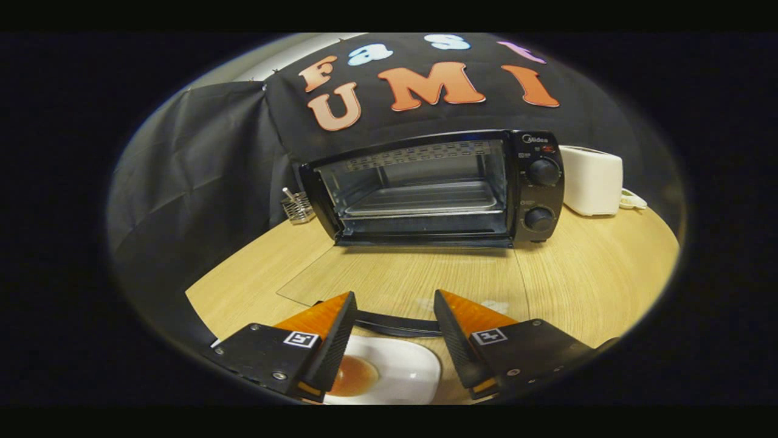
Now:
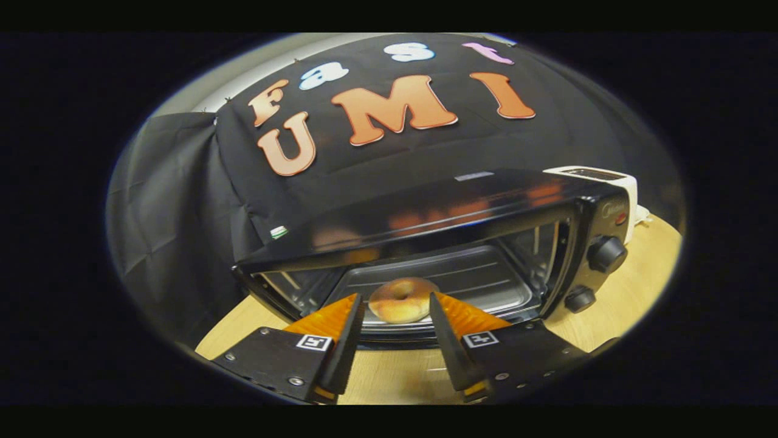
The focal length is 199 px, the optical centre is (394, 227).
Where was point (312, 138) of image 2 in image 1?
[359, 102]
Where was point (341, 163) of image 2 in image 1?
[382, 123]
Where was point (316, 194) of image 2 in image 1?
[356, 149]
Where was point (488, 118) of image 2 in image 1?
[514, 102]
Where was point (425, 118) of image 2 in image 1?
[457, 96]
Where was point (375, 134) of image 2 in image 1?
[414, 103]
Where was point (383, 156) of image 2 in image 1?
[419, 121]
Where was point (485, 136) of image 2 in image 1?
[509, 115]
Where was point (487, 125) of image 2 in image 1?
[511, 106]
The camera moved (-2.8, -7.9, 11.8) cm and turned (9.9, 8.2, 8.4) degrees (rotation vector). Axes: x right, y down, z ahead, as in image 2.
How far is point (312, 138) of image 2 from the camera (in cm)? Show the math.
Match in image 1: (359, 102)
Lens distortion: too large to triangulate
Depth by eye ≈ 67.8 cm
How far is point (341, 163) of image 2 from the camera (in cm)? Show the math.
Match in image 1: (382, 123)
Lens distortion: too large to triangulate
Depth by eye ≈ 71.9 cm
